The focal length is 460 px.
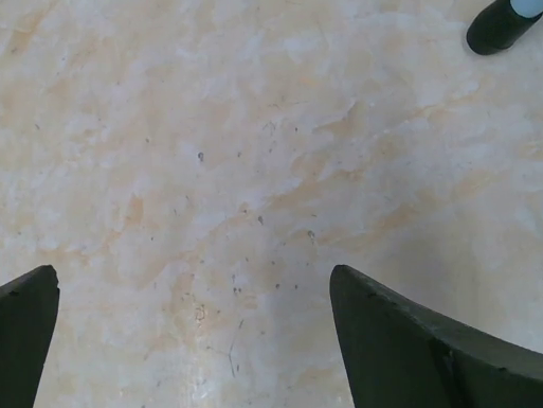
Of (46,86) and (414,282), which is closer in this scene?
(414,282)

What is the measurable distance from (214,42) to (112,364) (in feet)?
0.697

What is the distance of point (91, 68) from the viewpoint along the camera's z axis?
32.6 cm

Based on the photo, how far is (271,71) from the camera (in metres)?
0.268

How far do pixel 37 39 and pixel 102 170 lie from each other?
0.475 feet

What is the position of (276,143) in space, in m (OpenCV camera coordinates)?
(0.002, -0.034, 0.260)

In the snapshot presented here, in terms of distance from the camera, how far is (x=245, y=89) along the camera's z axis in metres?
0.273

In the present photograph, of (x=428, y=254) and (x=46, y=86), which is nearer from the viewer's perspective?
(x=428, y=254)

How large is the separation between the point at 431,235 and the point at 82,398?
23.3 cm

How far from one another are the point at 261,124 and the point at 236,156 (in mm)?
23

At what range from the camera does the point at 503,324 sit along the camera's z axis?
0.206 metres

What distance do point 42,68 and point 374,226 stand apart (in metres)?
0.286

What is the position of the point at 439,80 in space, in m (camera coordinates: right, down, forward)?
(0.079, -0.059, 0.233)

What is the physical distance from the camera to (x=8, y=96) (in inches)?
14.11

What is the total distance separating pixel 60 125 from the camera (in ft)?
1.078

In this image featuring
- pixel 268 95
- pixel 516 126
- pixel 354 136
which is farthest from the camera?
pixel 268 95

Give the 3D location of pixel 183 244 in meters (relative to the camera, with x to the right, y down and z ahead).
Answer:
(-0.053, 0.024, 0.271)

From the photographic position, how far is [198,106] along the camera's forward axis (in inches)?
11.17

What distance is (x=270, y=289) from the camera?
0.809ft

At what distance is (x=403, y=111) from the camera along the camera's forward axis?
237 mm

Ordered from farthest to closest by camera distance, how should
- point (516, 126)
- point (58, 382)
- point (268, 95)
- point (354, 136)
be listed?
point (58, 382) > point (268, 95) > point (354, 136) > point (516, 126)

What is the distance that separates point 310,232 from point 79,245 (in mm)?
164

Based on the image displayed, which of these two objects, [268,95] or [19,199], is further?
[19,199]
